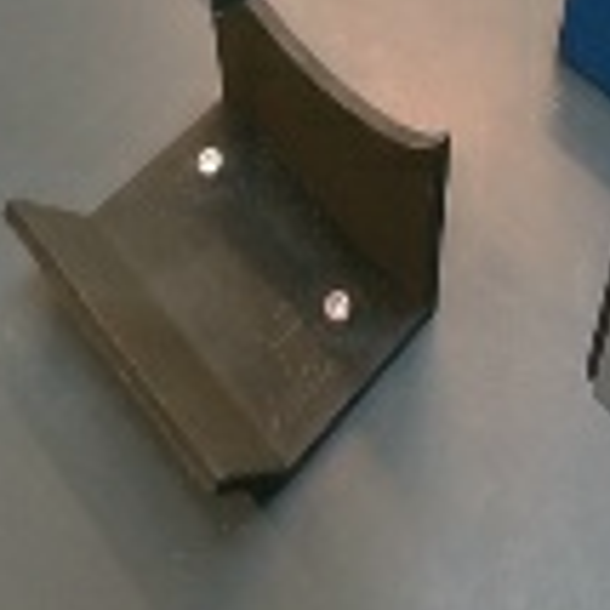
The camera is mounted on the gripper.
<question>What's the camera's distance to the surface at (x=82, y=476)?
[A] 12.3 cm [B] 32.2 cm [C] 7.6 cm [D] 19.9 cm</question>
<answer>B</answer>
<question>What is the depth value of the surface at (x=65, y=230)?
[A] 212.5 cm [B] 33.9 cm [C] 115.2 cm [D] 62.5 cm</question>
<answer>B</answer>
<question>depth from camera for the surface at (x=339, y=333)
[A] 33.4 cm [B] 48.9 cm [C] 22.8 cm [D] 71.7 cm</question>
<answer>A</answer>
<question>The surface at (x=14, y=128) from the surface at (x=82, y=476), distance?
[A] 24.6 cm [B] 13.6 cm</question>
<answer>B</answer>
<question>I need to know which of the surface at (x=14, y=128) and the surface at (x=453, y=538) is farther from the camera.
[A] the surface at (x=453, y=538) [B] the surface at (x=14, y=128)</question>
<answer>B</answer>
<question>Depth reading at the surface at (x=396, y=476)?
[A] 31.4 cm [B] 16.2 cm</question>
<answer>A</answer>
